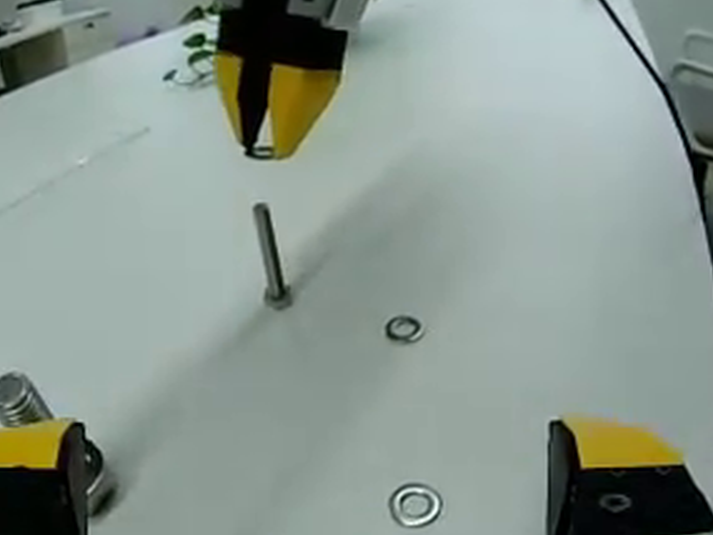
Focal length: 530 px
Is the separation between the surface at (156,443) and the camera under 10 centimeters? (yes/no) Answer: No
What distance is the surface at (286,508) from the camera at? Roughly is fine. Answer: Around 19 centimeters
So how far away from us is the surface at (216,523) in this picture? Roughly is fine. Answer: Around 18 centimeters
